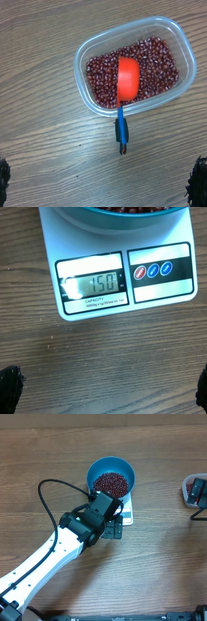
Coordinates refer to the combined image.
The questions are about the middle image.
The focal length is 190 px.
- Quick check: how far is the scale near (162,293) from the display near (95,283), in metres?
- Just about 0.072 metres.
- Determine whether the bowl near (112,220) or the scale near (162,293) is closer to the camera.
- The bowl is closer to the camera.
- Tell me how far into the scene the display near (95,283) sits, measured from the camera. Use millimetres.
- Roughly 191 millimetres.
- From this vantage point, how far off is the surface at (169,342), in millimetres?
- 214 millimetres, roughly.
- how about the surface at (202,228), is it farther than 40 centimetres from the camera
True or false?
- False
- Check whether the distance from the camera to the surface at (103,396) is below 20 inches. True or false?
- True
